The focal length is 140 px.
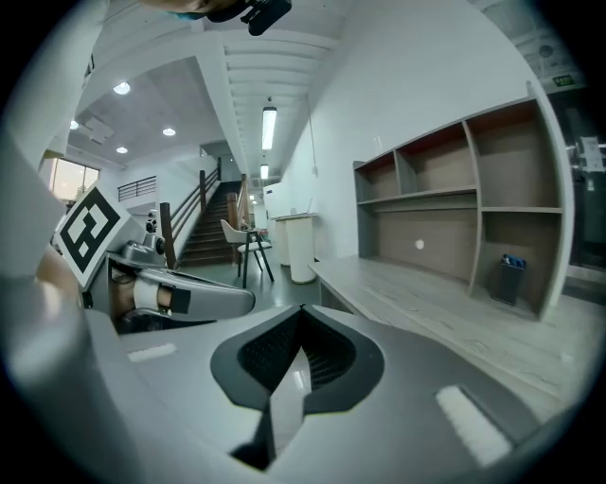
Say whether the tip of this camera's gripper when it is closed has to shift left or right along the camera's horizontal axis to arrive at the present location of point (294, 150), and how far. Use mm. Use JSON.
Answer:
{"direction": "left", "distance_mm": 159}

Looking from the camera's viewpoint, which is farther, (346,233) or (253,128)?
(253,128)

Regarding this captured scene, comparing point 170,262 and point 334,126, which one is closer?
point 334,126

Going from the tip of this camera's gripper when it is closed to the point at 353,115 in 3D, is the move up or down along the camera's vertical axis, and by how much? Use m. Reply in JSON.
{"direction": "up", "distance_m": 0.978}

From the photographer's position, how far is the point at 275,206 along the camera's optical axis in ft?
13.036

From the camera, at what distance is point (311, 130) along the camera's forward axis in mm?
1638

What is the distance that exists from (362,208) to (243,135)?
289.8 centimetres

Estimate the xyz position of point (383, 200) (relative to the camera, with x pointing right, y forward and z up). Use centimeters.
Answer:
(39.4, 62.8, 17.3)

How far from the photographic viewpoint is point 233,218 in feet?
7.555

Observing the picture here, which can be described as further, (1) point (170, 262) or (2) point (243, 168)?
(2) point (243, 168)

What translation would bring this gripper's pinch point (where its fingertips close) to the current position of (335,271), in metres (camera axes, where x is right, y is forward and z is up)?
(0.166, 0.560, -0.117)

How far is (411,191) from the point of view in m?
0.526

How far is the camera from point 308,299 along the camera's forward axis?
46.81 inches

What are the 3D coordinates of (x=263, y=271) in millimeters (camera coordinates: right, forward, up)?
(-546, 1939, -496)

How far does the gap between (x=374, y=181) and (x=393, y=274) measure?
56.4 centimetres

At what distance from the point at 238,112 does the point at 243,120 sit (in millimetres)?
242

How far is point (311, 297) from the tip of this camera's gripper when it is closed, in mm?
1221

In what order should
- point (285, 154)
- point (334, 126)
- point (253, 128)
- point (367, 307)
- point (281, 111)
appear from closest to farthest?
point (367, 307) → point (334, 126) → point (281, 111) → point (253, 128) → point (285, 154)

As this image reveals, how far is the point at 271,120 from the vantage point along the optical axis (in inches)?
65.98

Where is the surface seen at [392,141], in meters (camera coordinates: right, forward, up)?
(0.497, 0.627, 0.528)

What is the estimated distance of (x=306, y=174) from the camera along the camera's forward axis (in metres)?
2.061

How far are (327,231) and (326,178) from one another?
59.5 centimetres

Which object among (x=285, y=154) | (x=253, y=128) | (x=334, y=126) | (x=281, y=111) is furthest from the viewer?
(x=285, y=154)

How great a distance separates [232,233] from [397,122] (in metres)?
1.632

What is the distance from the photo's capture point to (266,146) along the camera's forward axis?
2409mm

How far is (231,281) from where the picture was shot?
1.642 meters

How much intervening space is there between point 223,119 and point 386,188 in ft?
7.859
